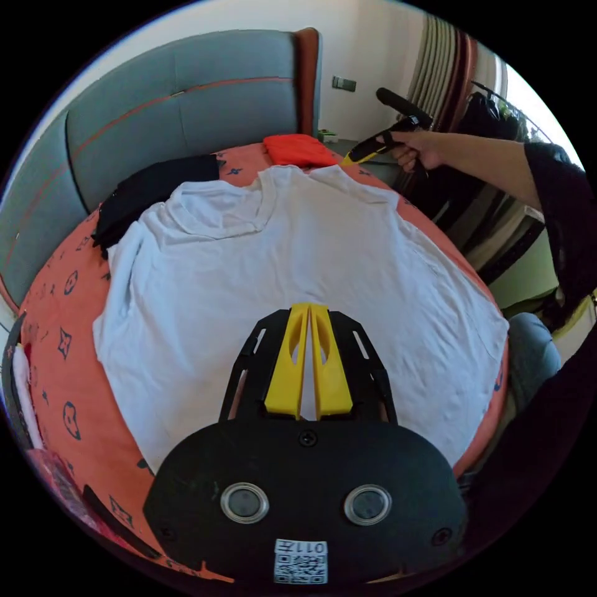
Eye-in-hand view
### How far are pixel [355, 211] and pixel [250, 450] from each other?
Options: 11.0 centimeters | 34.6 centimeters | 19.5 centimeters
34.6 centimeters

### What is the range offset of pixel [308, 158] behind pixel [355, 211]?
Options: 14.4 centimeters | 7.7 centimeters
14.4 centimeters

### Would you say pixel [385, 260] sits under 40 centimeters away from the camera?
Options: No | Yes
Yes

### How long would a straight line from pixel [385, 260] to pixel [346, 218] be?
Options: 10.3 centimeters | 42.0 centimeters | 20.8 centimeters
10.3 centimeters

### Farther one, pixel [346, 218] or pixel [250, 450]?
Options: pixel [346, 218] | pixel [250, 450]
pixel [346, 218]

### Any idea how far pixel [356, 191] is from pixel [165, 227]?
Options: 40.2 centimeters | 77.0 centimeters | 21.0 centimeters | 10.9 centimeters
40.2 centimeters

